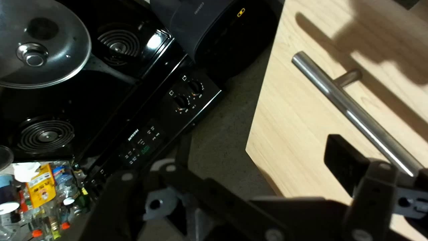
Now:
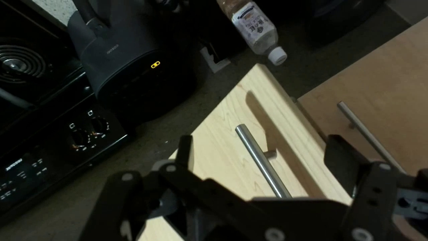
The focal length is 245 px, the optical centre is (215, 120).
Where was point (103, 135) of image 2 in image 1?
[200, 95]
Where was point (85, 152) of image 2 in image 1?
[188, 113]
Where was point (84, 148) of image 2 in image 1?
[186, 110]
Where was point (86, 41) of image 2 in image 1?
[171, 8]
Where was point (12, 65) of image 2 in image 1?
[116, 49]
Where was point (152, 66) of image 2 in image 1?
[238, 15]
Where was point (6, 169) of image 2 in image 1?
[128, 140]
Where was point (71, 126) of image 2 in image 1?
[170, 93]
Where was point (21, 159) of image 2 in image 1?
[137, 129]
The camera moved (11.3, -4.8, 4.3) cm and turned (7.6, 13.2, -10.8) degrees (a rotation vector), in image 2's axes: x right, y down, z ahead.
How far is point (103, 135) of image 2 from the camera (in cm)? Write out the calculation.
In image 1: (200, 95)
Lens distortion: small
Without the rotation = (200, 95) rotated by (-7.6, -13.2, 10.8) degrees = (144, 119)
Parallax in x = 144 − 103 = 41 px
Pixels from centre = 144 − 215 = -71 px
Depth = (focal length × move right − pixels from centre × move ahead) ÷ parallax = (245 × 11.3 − (-71) × 4.3) ÷ 41 = (2768.5 − (-305.3)) ÷ 41 = 3073.8 ÷ 41 = 75.0 cm
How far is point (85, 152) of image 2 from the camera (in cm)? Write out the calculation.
In image 1: (188, 113)
Lens distortion: small
Without the rotation = (188, 113) rotated by (-7.6, -13.2, 10.8) degrees = (127, 135)
Parallax in x = 127 − 85 = 42 px
Pixels from centre = 127 − 215 = -88 px
Depth = (focal length × move right − pixels from centre × move ahead) ÷ parallax = (245 × 11.3 − (-88) × 4.3) ÷ 42 = (2768.5 − (-378.4)) ÷ 42 = 3146.9 ÷ 42 = 74.9 cm
